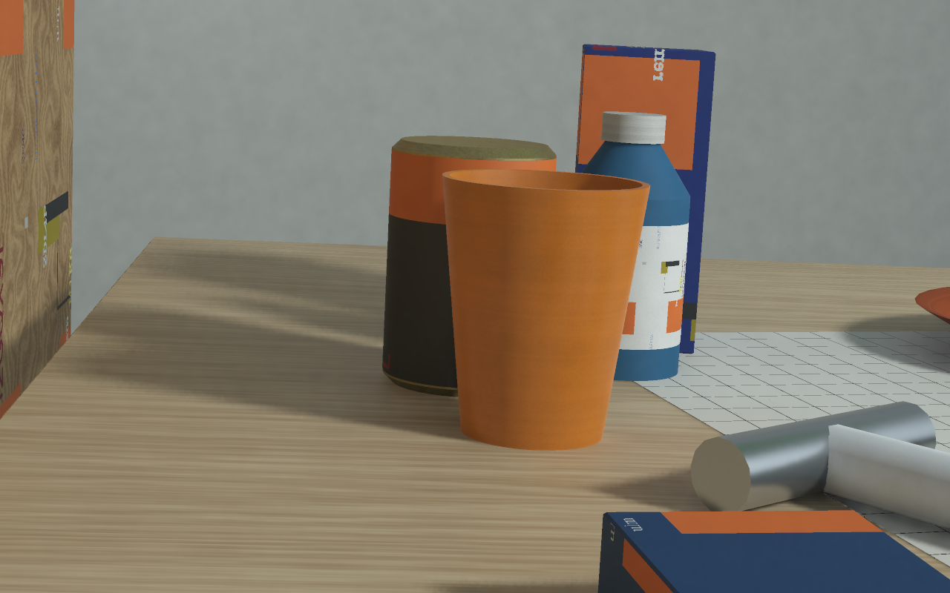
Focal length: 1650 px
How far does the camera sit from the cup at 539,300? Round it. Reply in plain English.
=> From where the picture was taken, the cup at 539,300 is about 0.63 m away.
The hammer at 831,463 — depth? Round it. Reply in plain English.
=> Relative to the camera, the hammer at 831,463 sits at a depth of 0.58 m.
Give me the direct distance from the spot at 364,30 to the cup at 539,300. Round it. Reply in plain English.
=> The distance separating the spot at 364,30 and the cup at 539,300 is roughly 3.24 m.
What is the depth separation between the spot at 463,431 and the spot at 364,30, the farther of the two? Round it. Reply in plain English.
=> The front-to-back separation from the spot at 463,431 back to the spot at 364,30 is 3.14 m.
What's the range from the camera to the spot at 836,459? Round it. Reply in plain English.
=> Measured from the camera, the spot at 836,459 is 0.58 m away.
